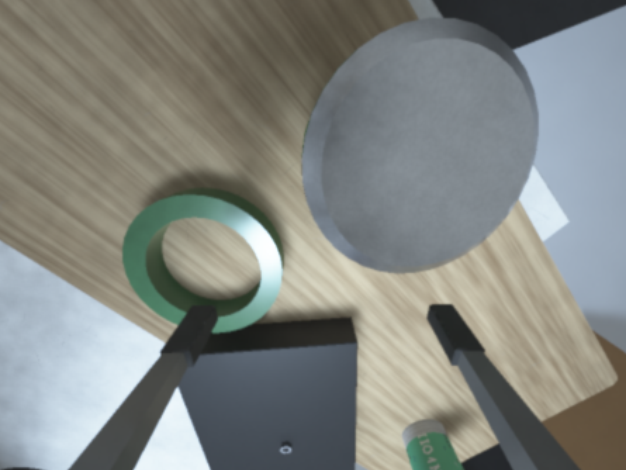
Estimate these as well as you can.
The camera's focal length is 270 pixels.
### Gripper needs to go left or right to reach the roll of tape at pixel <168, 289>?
left

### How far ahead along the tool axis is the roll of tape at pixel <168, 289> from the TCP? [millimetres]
73 mm

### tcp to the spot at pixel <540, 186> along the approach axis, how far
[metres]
0.106 m

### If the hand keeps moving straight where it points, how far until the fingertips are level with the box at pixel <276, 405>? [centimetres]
5.4 cm

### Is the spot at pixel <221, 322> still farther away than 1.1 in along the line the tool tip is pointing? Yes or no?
yes

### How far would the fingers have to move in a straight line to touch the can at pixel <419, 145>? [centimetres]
8.1 cm

